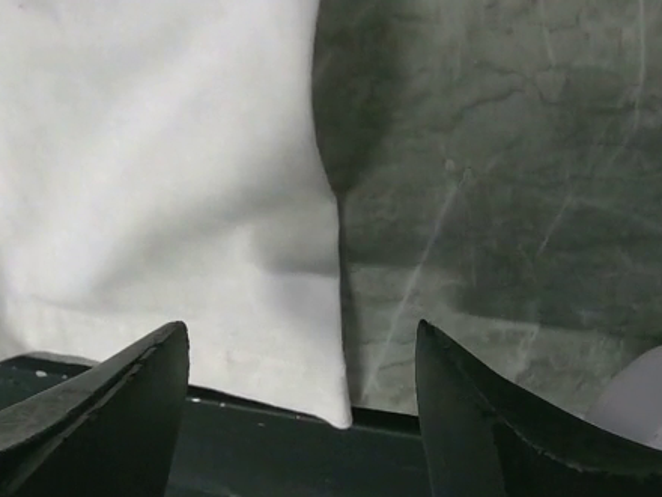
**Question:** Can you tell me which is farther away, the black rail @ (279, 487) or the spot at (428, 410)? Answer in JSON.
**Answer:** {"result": "black rail @ (279, 487)"}

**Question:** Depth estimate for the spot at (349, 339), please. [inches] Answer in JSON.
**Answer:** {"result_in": 7.1}

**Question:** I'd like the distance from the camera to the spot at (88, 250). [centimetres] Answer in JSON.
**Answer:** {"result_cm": 19.3}

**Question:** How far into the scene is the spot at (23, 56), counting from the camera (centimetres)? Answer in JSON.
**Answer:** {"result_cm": 15.4}

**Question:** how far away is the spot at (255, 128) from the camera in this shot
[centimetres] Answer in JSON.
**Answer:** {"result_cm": 14.3}

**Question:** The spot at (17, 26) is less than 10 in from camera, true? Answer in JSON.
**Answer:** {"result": true}

